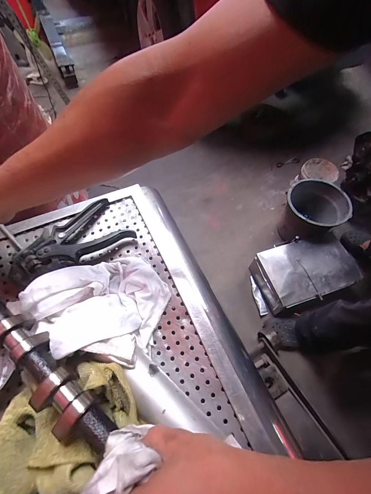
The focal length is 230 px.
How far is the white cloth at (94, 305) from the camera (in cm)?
34.2
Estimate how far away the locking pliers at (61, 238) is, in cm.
41.2
